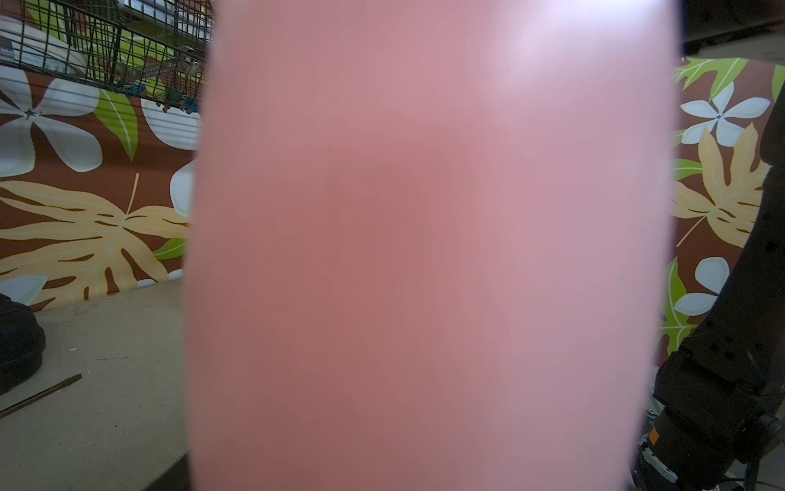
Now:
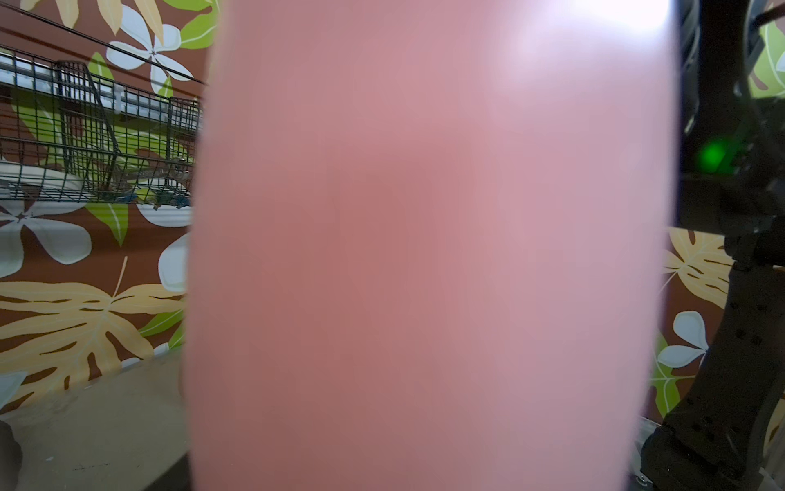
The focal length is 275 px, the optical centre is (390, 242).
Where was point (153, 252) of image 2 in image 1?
[164, 173]
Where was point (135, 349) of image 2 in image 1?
[151, 271]
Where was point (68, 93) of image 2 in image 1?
out of view
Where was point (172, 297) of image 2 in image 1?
[184, 223]
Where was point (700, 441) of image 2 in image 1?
[723, 359]
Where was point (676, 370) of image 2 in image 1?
[693, 318]
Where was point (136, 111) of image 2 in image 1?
[141, 7]
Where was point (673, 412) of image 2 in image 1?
[690, 335]
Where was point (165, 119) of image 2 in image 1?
[172, 22]
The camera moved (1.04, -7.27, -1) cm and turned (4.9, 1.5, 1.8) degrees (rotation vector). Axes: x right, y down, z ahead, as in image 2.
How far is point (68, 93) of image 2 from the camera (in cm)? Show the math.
In image 1: out of view, so can't triangulate
Estimated depth: about 32.2 cm
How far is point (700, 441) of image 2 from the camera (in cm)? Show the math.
In image 1: (723, 359)
Lens distortion: small, but non-square pixels can throw off triangulation
Estimated depth: about 29.6 cm
